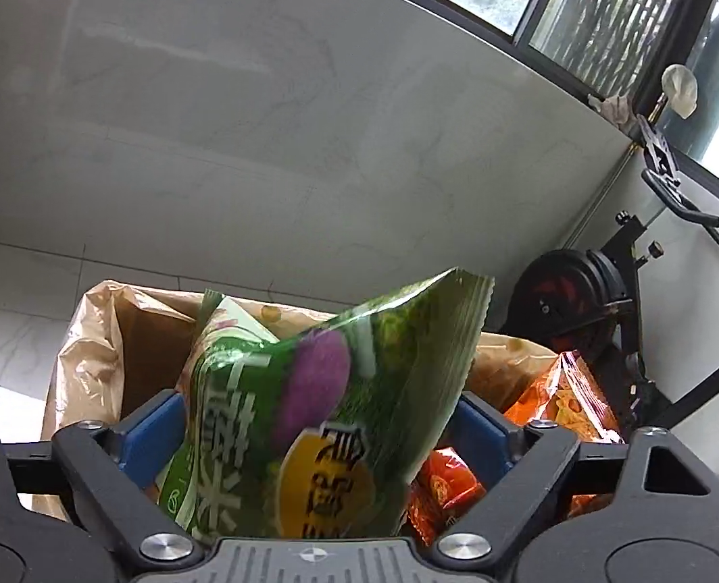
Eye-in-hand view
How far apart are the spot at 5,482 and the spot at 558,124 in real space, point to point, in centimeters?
181.2 cm
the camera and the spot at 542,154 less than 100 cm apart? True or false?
false
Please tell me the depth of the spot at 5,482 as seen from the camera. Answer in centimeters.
6.5 cm
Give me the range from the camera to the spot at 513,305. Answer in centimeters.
183.1 cm
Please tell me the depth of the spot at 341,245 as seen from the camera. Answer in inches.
63.4 in
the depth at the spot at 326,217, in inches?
60.0 in
